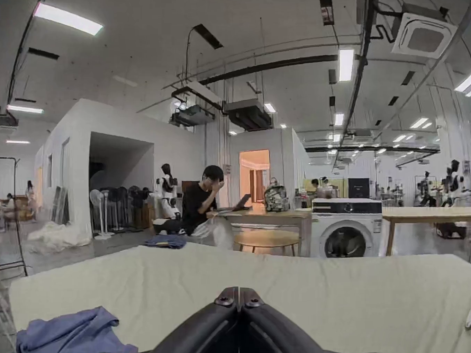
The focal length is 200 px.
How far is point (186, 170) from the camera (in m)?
6.238
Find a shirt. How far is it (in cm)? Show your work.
Pixel: (195, 196)
Opposite edges: (191, 233), (198, 184)
Size in pixels = √((198 − 191)² + (233 − 184)²) = 49 px
Actual size ≈ 52.6 cm
Depth = focal length × actual size / size in pixels = 200 × 52.6 / 49 = 214.7 cm
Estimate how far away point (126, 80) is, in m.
5.673
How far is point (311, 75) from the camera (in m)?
6.017
